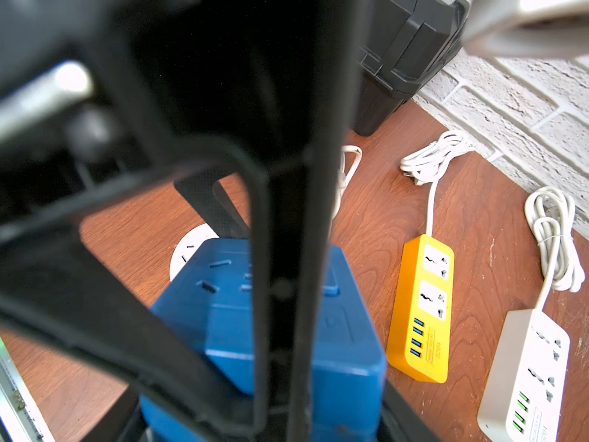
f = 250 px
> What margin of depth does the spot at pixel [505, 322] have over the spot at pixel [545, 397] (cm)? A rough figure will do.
approx. 7 cm
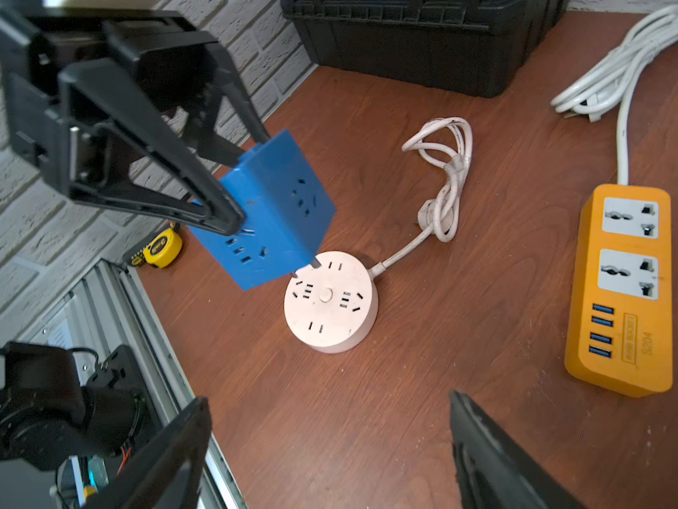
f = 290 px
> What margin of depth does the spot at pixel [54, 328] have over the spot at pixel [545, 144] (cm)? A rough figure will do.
approx. 19 cm
